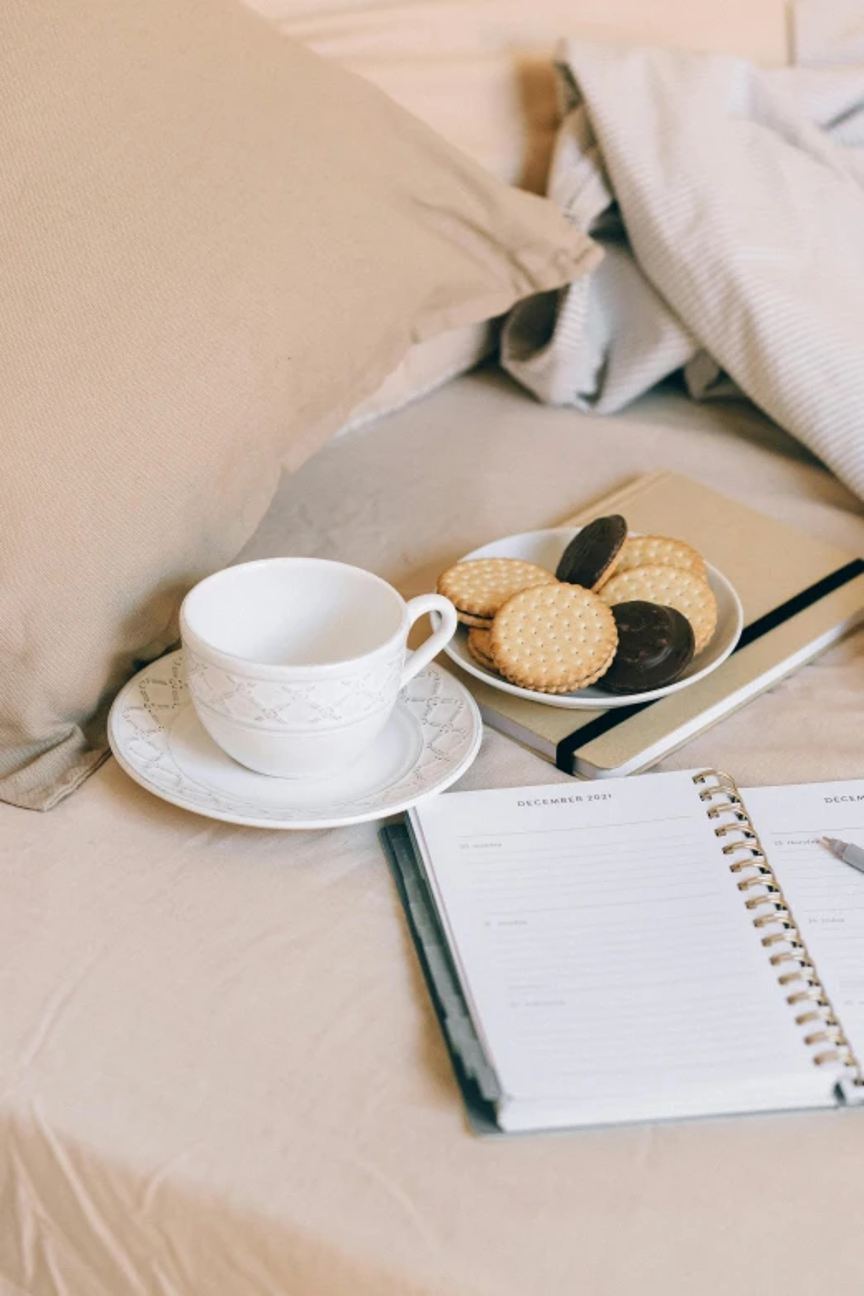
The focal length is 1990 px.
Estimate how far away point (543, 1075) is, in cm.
73.1
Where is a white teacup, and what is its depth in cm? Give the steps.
Position in the image: (300, 661)
Edge pixels: (191, 684), (456, 624)
Size in pixels = √((456 - 191)² + (684 - 624)²) = 272 px
Real size ≈ 11.6 cm
Depth = focal length × real size / size in pixels = 1990 × 11.6 / 272 = 84.9 cm
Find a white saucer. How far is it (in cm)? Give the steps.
Position in the image: (283, 801)
Edge pixels: (111, 748), (475, 755)
Size in pixels = √((475 - 111)² + (755 - 748)²) = 364 px
Real size ≈ 16.0 cm
Depth = focal length × real size / size in pixels = 1990 × 16.0 / 364 = 87.5 cm
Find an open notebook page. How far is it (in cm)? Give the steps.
Position in the image: (609, 955)
Edge pixels: (454, 793), (758, 1108)
Size in pixels = √((758 - 454)² + (1108 - 793)²) = 438 px
Real size ≈ 17.3 cm
Depth = focal length × real size / size in pixels = 1990 × 17.3 / 438 = 78.6 cm
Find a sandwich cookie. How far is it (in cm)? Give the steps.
Position in the image: (553, 639)
Edge pixels: (490, 643), (616, 634)
Size in pixels = √((616 - 490)² + (643 - 634)²) = 126 px
Real size ≈ 5.8 cm
Depth = focal length × real size / size in pixels = 1990 × 5.8 / 126 = 91.6 cm
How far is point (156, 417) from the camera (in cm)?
88.9
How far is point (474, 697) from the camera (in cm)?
93.3
